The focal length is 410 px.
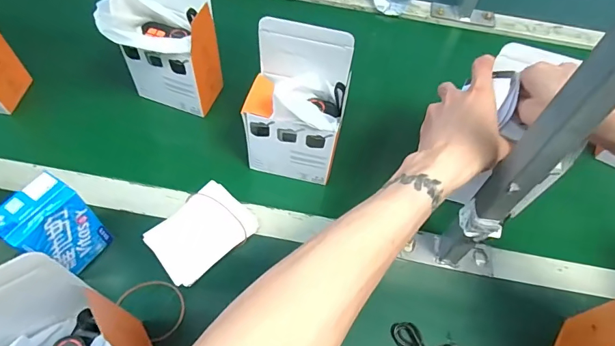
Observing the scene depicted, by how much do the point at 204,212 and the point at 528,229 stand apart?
1.606ft

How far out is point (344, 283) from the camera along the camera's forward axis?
0.263 meters

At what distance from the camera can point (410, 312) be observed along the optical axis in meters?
0.450

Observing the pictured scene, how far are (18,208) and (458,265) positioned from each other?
1.438 ft

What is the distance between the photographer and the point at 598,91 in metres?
0.239

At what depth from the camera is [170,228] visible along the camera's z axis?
454 millimetres

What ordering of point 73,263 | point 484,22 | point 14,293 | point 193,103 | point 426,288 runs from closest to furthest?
point 14,293, point 73,263, point 426,288, point 193,103, point 484,22

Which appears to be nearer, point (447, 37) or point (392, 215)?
point (392, 215)

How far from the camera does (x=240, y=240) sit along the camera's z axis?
1.503 feet

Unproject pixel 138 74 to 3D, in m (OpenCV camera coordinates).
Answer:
(-0.216, -0.127, 0.528)

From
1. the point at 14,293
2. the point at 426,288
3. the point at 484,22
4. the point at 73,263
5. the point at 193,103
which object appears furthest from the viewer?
the point at 484,22

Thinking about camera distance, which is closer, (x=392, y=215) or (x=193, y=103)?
(x=392, y=215)

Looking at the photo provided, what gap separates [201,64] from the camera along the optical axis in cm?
49.5

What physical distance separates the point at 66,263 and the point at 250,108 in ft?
0.781

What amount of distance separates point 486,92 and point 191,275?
13.62 inches

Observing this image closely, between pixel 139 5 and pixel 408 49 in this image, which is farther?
pixel 408 49

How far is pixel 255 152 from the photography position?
486mm

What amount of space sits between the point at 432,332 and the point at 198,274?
255 mm

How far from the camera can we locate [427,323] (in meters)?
0.442

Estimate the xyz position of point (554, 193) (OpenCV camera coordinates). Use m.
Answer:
(0.359, 0.030, 0.599)

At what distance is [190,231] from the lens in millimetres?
455

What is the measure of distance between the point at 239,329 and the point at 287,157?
0.272m

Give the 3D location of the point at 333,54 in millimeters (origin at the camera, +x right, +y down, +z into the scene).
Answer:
(26, -119, 413)
